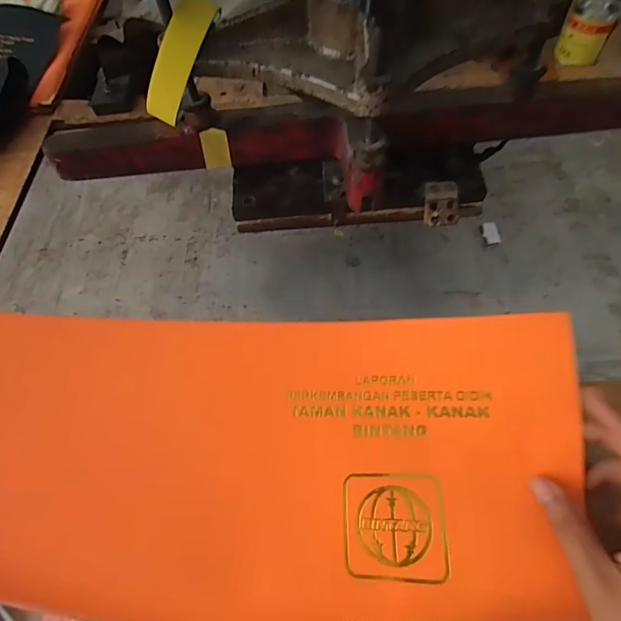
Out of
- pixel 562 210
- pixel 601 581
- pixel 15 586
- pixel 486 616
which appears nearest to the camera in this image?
pixel 601 581

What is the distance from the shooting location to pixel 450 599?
0.921 feet

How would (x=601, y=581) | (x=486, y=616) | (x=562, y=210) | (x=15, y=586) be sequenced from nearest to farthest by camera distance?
(x=601, y=581) → (x=486, y=616) → (x=15, y=586) → (x=562, y=210)

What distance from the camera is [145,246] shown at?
432 millimetres

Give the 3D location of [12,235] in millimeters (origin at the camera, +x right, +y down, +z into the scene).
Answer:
(-335, -85, 454)

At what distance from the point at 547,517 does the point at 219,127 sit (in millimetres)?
356

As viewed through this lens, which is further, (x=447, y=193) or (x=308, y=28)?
(x=447, y=193)

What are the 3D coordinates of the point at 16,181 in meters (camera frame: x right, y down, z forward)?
(-0.364, -0.159, 0.497)

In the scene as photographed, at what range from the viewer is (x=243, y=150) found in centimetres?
32.8

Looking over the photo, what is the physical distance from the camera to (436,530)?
0.939 ft

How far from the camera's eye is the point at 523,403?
0.951 ft

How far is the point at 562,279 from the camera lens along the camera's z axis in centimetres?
38.2

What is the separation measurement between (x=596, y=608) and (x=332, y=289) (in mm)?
282

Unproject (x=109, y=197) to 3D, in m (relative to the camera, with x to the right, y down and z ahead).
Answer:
(-0.235, -0.132, 0.473)

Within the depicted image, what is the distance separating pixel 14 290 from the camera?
41.3 centimetres

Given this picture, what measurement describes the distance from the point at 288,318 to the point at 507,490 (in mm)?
216

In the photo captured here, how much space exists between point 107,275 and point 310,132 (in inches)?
9.75

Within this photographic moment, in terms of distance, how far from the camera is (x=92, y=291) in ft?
1.320

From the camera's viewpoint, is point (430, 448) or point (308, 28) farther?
point (430, 448)

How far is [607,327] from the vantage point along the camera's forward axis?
0.355m

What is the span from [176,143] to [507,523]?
36.7 cm

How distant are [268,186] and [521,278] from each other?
24.6 centimetres
